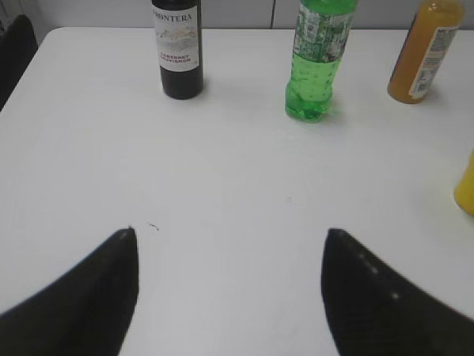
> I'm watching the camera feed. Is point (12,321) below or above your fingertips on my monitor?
below
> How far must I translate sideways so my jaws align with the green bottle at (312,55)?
right by 0.10 metres
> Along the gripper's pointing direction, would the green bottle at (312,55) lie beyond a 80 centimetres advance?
no
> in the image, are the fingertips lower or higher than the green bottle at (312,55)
lower
